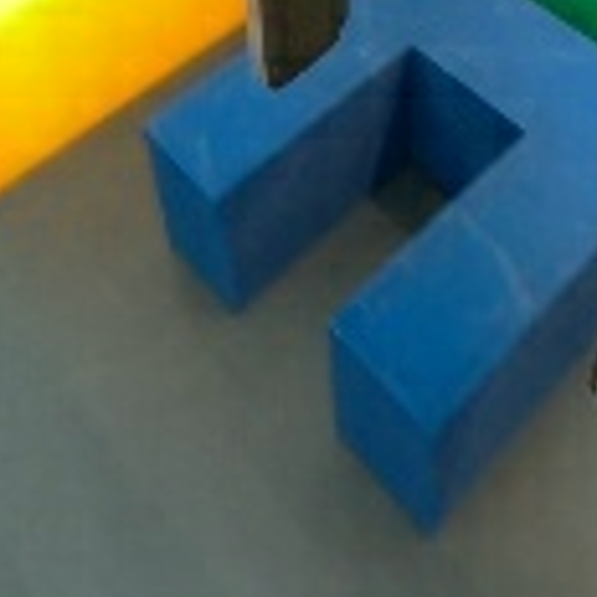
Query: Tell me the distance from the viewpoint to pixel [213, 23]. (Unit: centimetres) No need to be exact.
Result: about 27 cm
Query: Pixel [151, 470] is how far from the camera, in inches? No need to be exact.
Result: about 7 in
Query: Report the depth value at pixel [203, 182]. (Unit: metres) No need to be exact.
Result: about 0.19 m
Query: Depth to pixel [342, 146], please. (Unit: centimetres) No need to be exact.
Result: about 21 cm
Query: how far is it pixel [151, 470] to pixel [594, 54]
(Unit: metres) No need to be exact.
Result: about 0.14 m
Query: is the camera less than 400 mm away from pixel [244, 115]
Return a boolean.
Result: true
